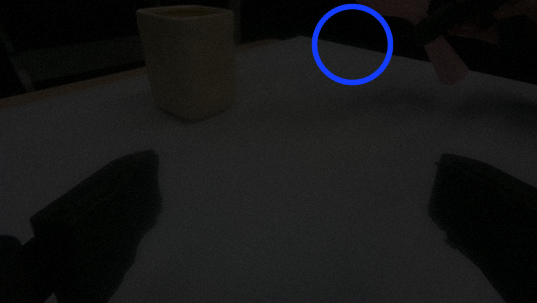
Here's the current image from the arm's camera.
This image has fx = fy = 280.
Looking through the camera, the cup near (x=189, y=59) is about 11 inches away.
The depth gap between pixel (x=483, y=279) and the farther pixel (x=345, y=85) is 11 inches.
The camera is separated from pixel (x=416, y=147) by 11 inches.
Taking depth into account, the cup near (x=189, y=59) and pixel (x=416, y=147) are 10 inches apart.
